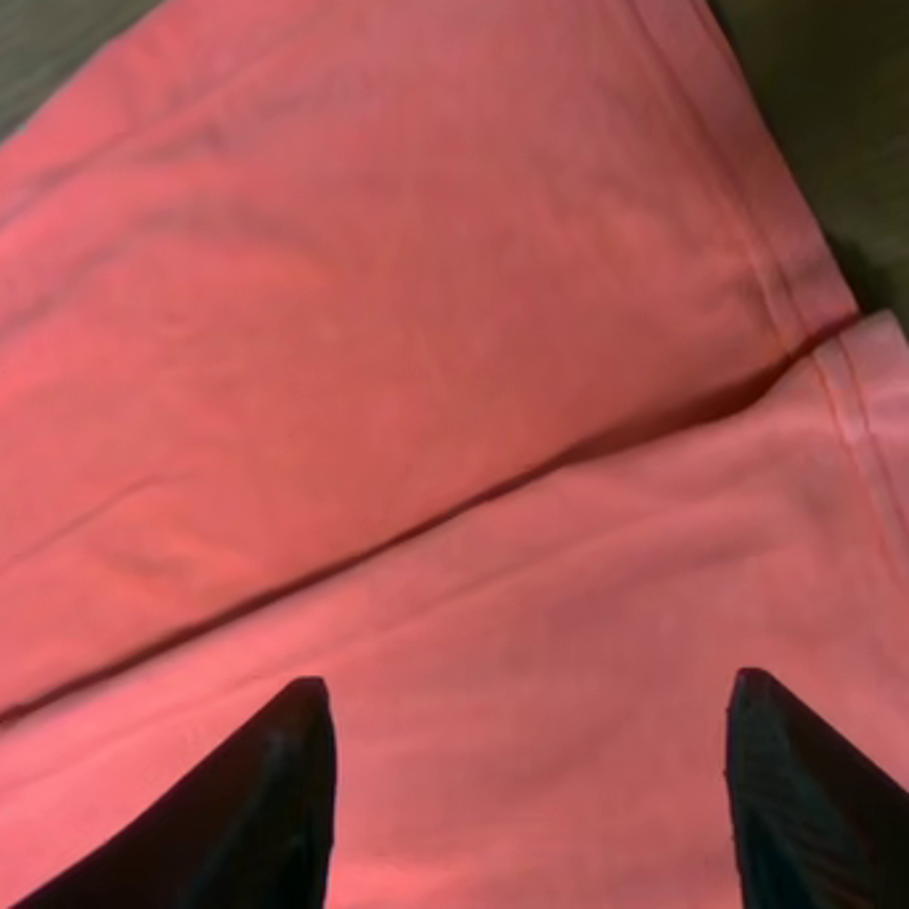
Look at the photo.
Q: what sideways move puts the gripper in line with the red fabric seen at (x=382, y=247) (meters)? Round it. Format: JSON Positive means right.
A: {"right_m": -0.04}
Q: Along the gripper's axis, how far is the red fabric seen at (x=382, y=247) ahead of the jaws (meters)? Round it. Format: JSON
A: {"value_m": 0.17}
